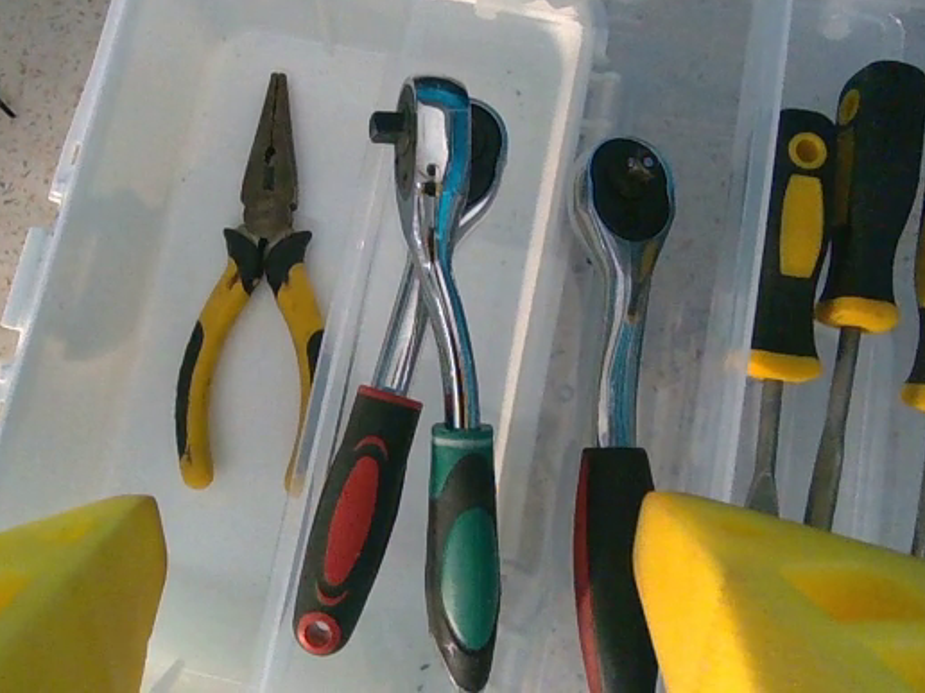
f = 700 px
**Suppose a sheet of paper hides the photo's right half. Would most of the pliers at 264,246 be hidden?
A. yes
B. no**
B.

**Does nudging the pliers at 264,246 on its left side, as the camera sees it, move it closer or farther, relative to the black-and-yellow screwdriver at 881,115?
A. farther
B. closer**
B.

**If the black-yellow handle at 239,280 were moved to the other side of the black-and-yellow screwdriver at 881,115, which way would it travel in the picture, right or left?
A. left
B. right**
B.

**If a robot cleared objects in order of distance from the camera, nearest first, would the pliers at 264,246 be cleared before the black-and-yellow screwdriver at 881,115?
A. no
B. yes**
A.

**In a camera frame with z pointing forward, is the z-offset from the black-and-yellow screwdriver at 881,115 to the black-yellow handle at 239,280 positive or negative?
A. negative
B. positive**
B.

**Printing this photo line by line beginning at the top, would the black-and-yellow screwdriver at 881,115 start printing earlier than the black-yellow handle at 239,280?
A. yes
B. no**
A.

